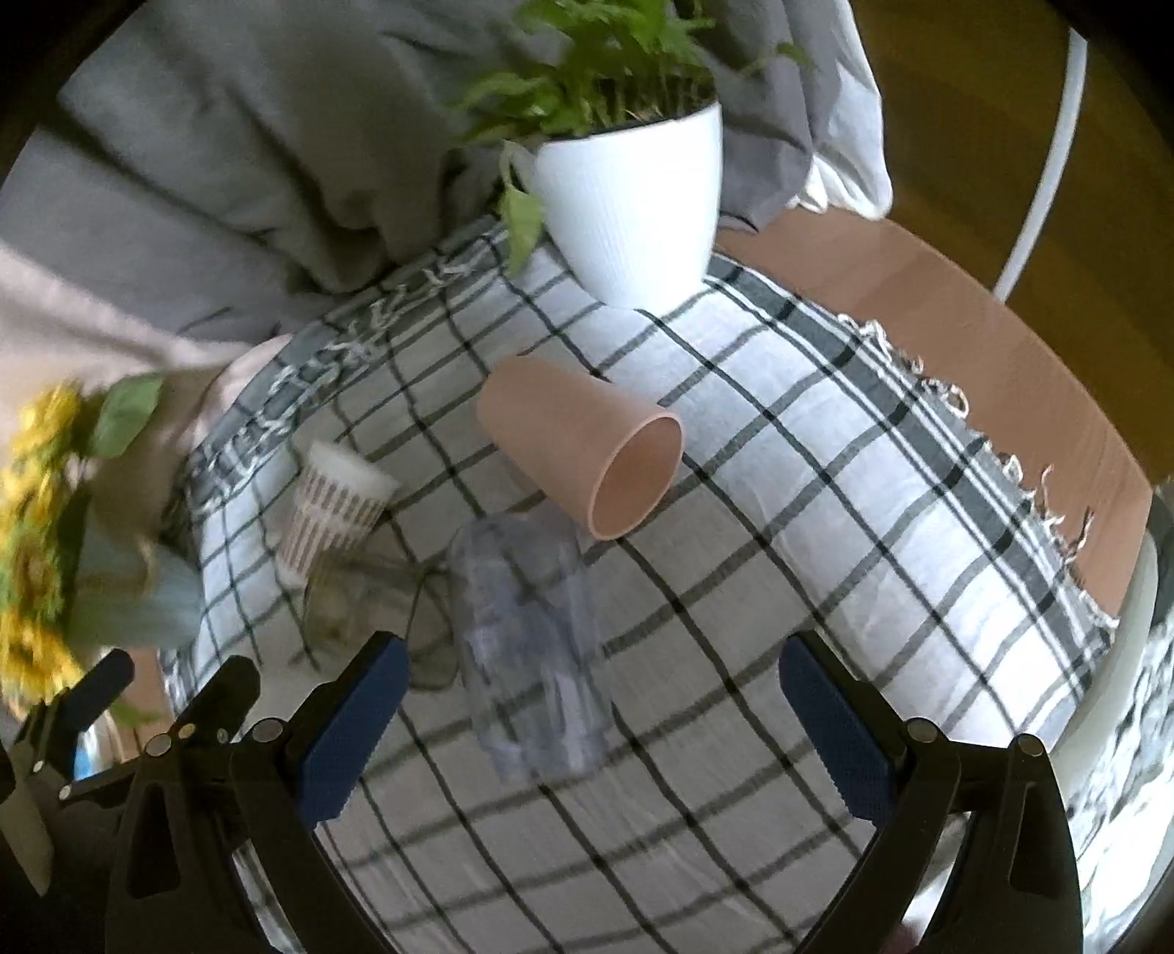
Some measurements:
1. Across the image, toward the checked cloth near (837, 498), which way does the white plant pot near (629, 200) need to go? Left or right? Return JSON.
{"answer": "right"}
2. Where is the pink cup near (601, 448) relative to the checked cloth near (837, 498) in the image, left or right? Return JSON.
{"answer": "left"}
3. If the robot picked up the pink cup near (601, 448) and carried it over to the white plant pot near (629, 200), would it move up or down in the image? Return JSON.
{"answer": "up"}
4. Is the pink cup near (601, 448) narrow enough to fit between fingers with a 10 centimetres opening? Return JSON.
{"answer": true}
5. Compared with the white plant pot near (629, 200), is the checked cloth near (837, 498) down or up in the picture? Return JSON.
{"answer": "down"}
